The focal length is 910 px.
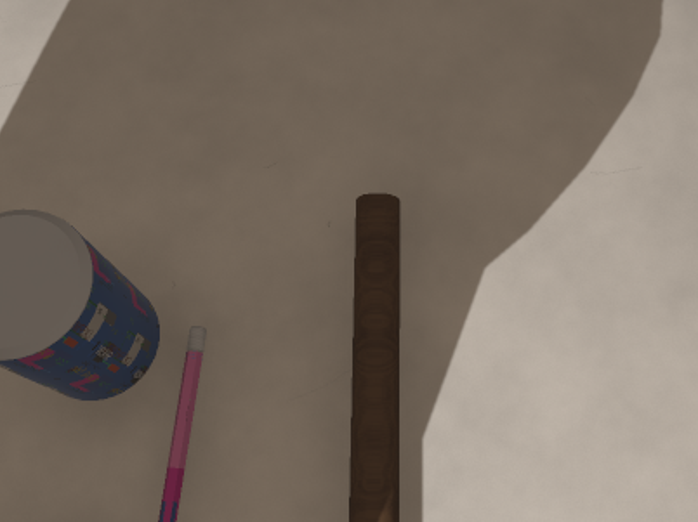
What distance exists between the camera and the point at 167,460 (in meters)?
0.494

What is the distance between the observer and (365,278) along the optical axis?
49.1cm

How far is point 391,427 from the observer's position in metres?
0.469

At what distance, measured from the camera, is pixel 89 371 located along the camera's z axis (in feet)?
1.462

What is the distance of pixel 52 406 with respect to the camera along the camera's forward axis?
0.506 m

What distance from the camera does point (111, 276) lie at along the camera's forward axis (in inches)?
17.01

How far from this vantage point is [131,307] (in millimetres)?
456
